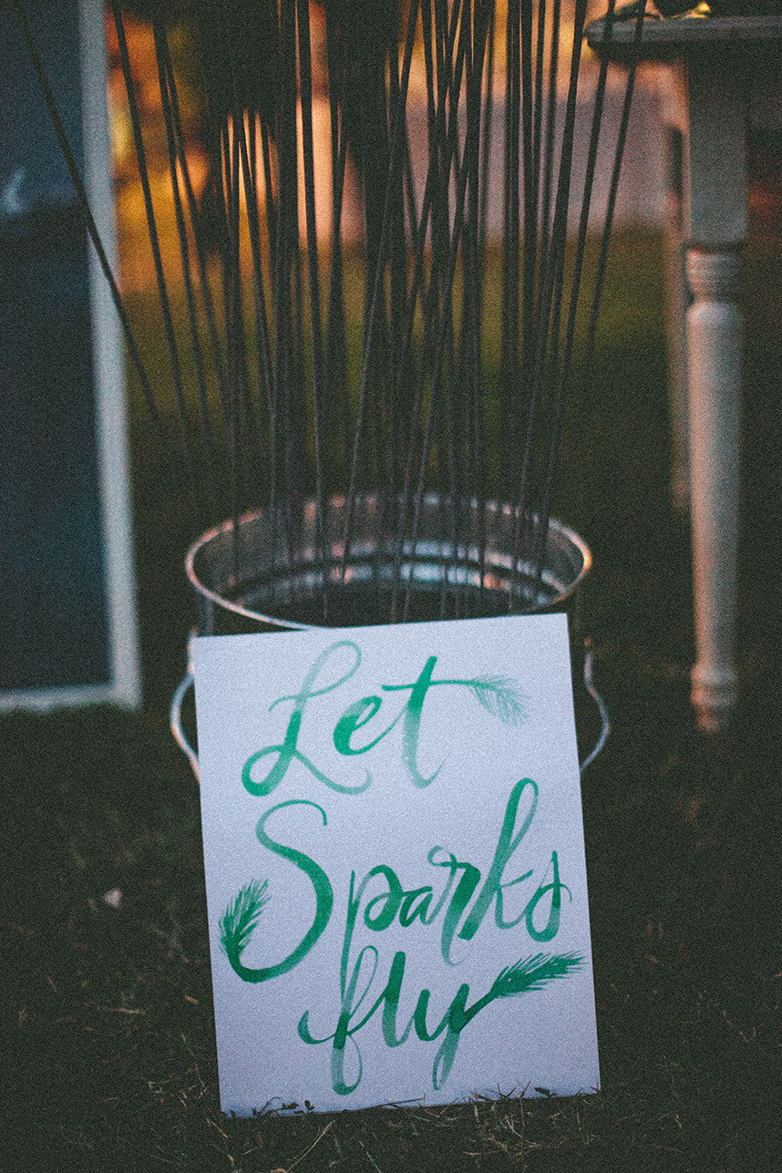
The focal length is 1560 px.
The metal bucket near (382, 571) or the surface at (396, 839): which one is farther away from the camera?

metal bucket near (382, 571)

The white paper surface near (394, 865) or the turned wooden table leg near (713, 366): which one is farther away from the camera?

turned wooden table leg

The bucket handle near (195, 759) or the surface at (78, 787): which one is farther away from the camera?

surface at (78, 787)

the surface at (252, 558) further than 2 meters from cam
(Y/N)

N

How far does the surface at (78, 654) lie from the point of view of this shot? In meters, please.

1.622

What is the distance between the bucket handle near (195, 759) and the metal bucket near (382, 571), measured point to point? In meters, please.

0.237

